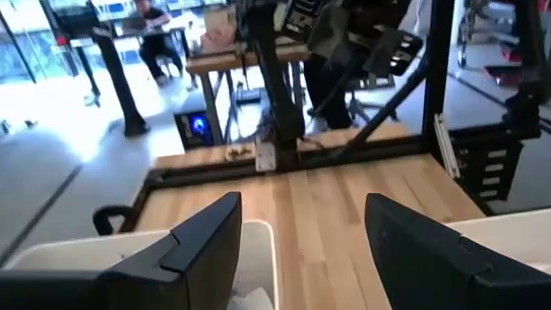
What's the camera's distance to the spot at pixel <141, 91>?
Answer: Approx. 3.96 metres.
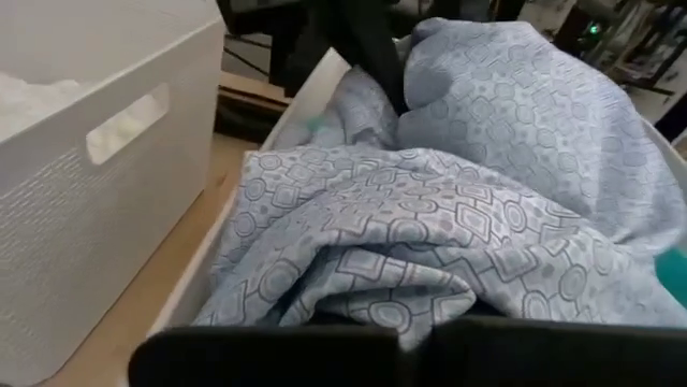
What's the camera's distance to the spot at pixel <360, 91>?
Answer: Approx. 0.17 metres.
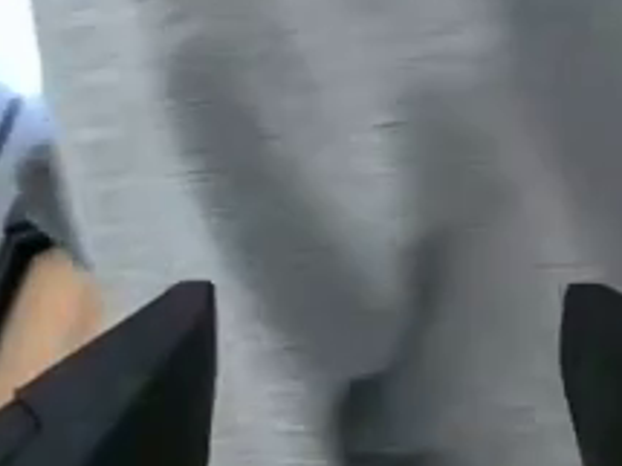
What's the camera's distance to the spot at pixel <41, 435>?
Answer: Approx. 0.07 metres.
